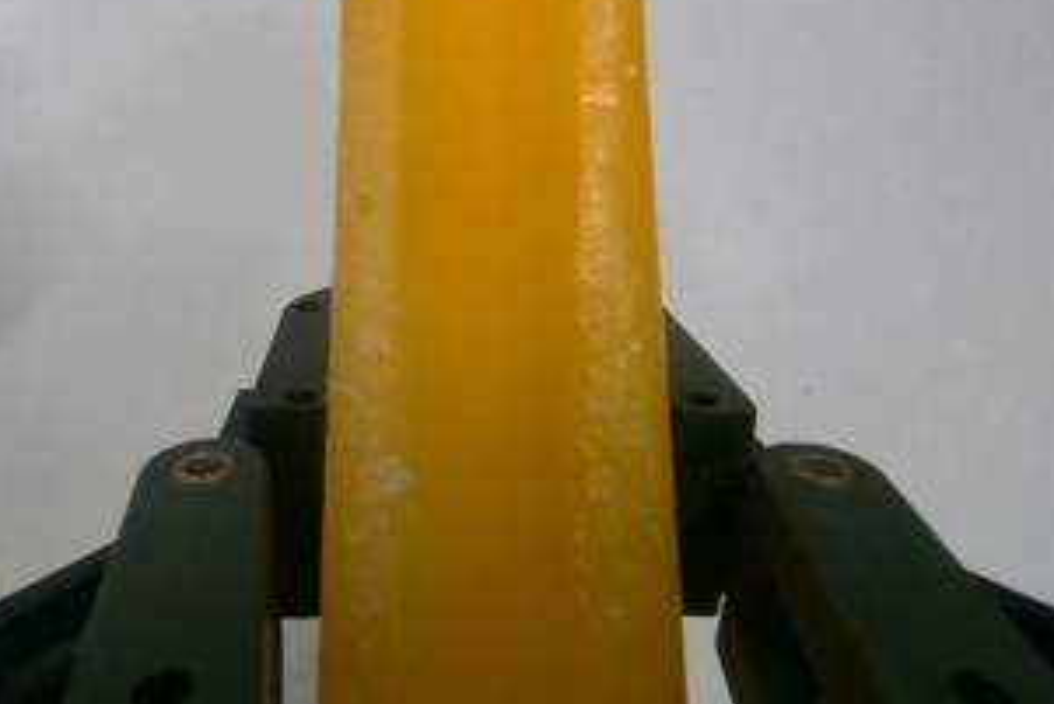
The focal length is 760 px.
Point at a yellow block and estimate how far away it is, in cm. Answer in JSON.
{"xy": [498, 558], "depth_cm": 7.1}
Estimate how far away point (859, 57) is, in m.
0.233
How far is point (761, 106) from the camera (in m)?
0.224
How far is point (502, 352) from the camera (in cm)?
7.6
